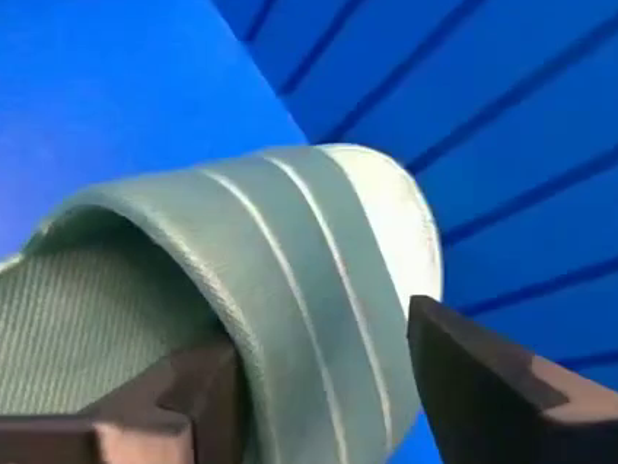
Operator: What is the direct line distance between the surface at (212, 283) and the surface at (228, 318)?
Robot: 0.7 centimeters
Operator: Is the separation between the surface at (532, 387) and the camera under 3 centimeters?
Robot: no
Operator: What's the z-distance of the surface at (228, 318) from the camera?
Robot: 8.7 centimeters
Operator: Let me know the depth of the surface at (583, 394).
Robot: 6.2 centimeters
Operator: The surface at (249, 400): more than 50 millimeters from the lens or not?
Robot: yes
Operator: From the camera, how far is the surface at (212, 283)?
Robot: 8.5 centimeters
